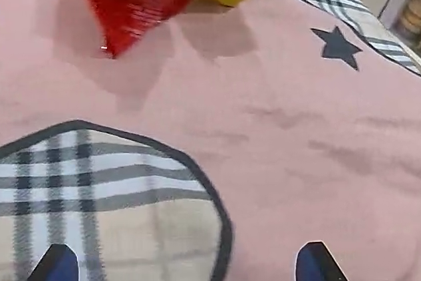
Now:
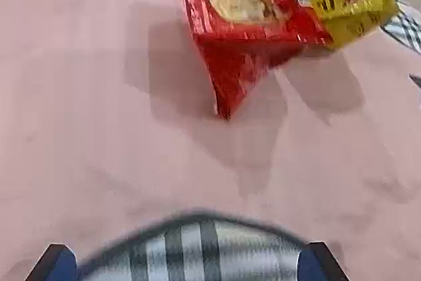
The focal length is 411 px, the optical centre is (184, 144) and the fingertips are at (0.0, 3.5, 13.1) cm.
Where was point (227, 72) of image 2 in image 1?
[116, 20]
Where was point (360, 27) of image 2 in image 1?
out of view
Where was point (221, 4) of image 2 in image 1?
out of view
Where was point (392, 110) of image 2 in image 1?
[287, 55]
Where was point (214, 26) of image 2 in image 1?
out of view
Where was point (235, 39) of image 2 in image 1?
out of view
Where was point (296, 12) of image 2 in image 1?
out of view
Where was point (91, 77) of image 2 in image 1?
[6, 30]
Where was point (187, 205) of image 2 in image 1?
[68, 118]
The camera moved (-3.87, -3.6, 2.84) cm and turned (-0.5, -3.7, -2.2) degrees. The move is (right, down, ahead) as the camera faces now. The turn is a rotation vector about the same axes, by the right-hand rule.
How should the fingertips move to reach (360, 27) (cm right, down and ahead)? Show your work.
Same point in image 1: out of view, so can't triangulate
Estimated depth ≈ 20.5 cm
Right of the camera ≈ 9.7 cm
Down from the camera ≈ -6.5 cm
Offset = (right, down, depth) - fingertips = (9.7, -6.5, 20.5) - (0.0, 3.5, 13.1) = (9.7, -10.0, 7.4) cm
Between the fingers? no
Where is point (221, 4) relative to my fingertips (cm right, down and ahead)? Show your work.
Same point in image 1: out of view, so can't triangulate
Estimated depth ≈ 18.1 cm
Right of the camera ≈ 1.7 cm
Down from the camera ≈ -6.5 cm
Offset = (right, down, depth) - fingertips = (1.7, -6.5, 18.1) - (0.0, 3.5, 13.1) = (1.7, -10.0, 5.0) cm
Between the fingers? no
